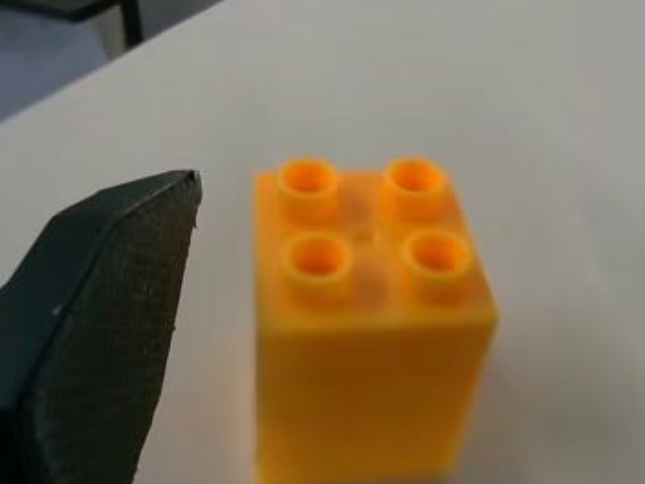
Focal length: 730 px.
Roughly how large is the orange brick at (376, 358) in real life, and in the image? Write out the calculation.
Real size ≈ 5.2 cm
Edges: (375, 171), (378, 483)
Size in pixels = √((378 − 375)² + (483 − 171)²) = 312 px
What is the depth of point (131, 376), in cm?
7.5
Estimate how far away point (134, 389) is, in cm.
7.6
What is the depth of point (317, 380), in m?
0.103
